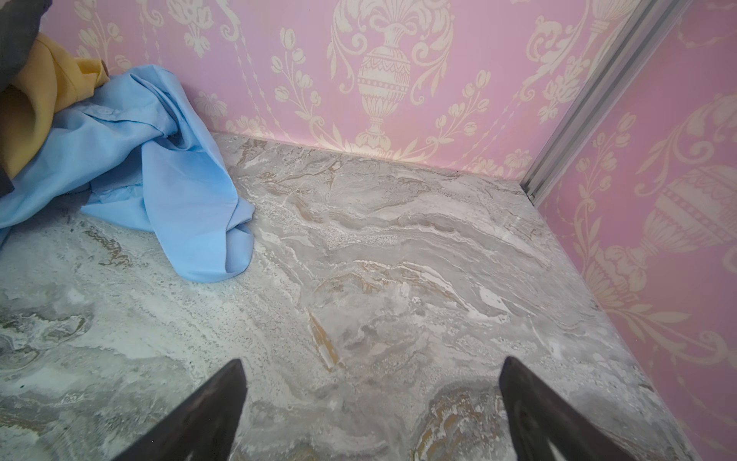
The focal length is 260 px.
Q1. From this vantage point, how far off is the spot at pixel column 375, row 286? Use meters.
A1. Somewhere near 0.274 m.

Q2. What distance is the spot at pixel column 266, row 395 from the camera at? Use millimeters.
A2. It's 192 mm away.

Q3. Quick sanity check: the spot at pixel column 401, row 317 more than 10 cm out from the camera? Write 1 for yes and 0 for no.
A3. 1

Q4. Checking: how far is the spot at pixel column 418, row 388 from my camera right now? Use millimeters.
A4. Roughly 213 mm from the viewpoint.

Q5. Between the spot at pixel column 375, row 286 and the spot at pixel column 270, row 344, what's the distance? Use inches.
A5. Looks like 4.4 in.

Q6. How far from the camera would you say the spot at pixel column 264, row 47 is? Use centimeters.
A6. It's about 37.5 cm away.

